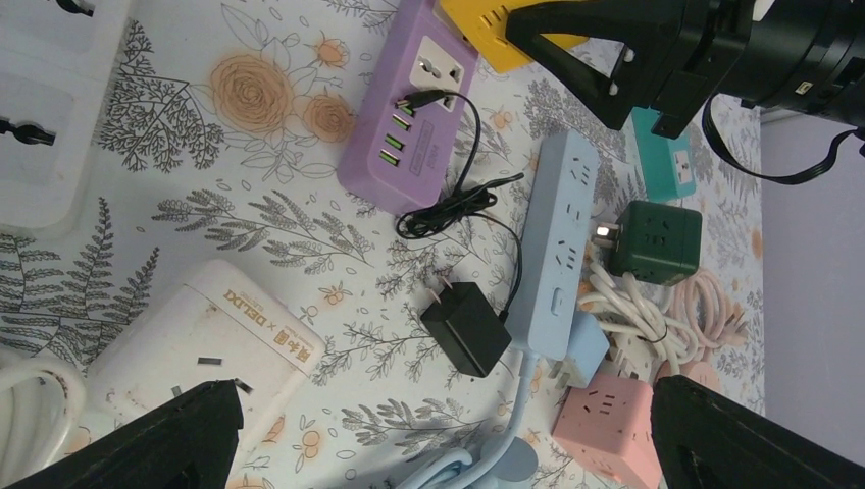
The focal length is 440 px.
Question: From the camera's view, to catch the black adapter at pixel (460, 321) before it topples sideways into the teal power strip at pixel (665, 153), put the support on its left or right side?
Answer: right

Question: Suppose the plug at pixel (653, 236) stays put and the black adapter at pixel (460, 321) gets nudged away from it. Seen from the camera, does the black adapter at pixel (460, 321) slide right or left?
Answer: left

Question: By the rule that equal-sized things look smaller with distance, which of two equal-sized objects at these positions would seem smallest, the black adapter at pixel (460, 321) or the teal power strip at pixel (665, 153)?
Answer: the teal power strip

